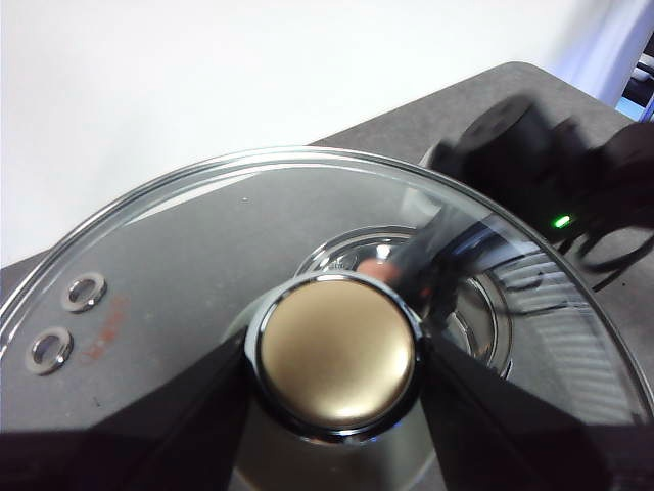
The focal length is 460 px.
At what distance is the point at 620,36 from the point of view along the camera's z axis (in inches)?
53.61

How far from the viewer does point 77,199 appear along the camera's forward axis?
2.293 feet

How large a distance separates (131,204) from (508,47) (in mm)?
1105

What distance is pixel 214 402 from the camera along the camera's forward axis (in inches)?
2.99

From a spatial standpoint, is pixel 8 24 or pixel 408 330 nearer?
pixel 408 330

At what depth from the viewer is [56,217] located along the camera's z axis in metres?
0.70

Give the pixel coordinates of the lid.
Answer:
[184,255]

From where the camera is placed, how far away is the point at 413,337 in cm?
9.6

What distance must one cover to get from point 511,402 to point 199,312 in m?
0.44

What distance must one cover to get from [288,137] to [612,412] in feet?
2.56

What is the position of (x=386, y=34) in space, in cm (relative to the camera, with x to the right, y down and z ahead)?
(9.5, -38.6, 84.9)

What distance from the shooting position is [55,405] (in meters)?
0.51

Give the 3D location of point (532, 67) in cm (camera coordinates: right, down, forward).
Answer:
(44.8, -40.4, 105.3)

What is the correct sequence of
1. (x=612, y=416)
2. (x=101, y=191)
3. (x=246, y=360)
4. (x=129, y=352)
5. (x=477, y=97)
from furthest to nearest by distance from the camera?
(x=477, y=97)
(x=101, y=191)
(x=129, y=352)
(x=612, y=416)
(x=246, y=360)

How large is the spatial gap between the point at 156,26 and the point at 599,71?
135.6 cm

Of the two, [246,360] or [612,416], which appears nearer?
[246,360]

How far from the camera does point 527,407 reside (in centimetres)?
6.8

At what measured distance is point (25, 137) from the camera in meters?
0.60
